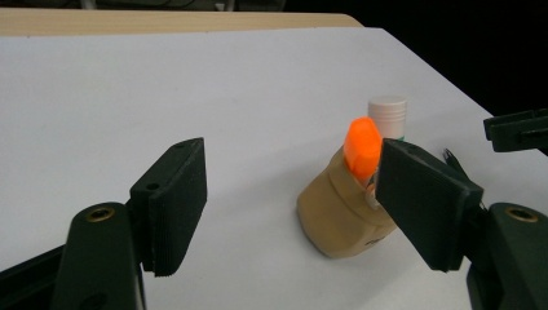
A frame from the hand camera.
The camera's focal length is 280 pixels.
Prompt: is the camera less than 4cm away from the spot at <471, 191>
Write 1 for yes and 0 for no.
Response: 0

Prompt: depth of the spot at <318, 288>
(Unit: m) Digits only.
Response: 0.210

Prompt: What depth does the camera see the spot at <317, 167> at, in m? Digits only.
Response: 0.288

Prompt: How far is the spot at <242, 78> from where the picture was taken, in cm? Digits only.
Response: 34.9

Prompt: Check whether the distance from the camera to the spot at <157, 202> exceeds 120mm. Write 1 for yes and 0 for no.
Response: 0

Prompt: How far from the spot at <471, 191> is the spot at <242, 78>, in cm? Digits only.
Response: 31.0

